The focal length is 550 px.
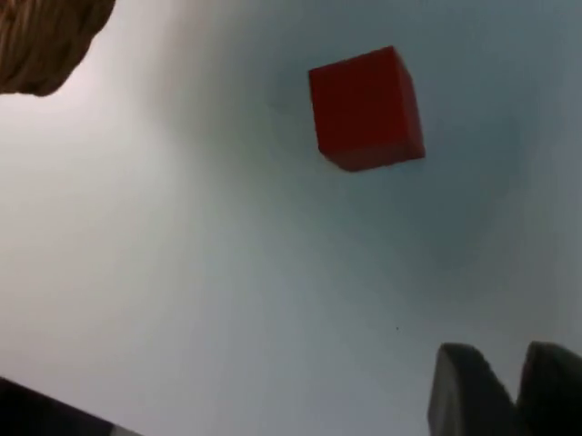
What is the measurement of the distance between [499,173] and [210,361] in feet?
0.71

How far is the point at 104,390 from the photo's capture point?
406mm

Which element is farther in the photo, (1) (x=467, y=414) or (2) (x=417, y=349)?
(2) (x=417, y=349)

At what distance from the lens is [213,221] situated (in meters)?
0.38

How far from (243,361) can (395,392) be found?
0.10m

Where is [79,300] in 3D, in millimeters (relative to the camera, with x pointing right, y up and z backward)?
(-160, -51, -425)

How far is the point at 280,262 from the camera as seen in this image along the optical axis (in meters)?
0.36

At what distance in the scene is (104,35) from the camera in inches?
17.52

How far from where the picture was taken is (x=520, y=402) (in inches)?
4.91

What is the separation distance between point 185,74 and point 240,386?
0.741 feet

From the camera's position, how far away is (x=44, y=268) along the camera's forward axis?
1.456ft

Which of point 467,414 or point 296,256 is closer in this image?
point 467,414

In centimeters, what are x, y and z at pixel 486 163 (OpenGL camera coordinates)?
(11.0, 3.9, -31.4)

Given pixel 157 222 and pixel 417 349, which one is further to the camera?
pixel 157 222

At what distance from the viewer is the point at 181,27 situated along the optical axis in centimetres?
41.4

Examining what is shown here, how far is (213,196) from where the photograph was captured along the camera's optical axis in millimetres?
386

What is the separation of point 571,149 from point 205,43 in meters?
0.25

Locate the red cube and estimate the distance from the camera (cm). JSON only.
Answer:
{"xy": [366, 109], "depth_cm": 29.2}
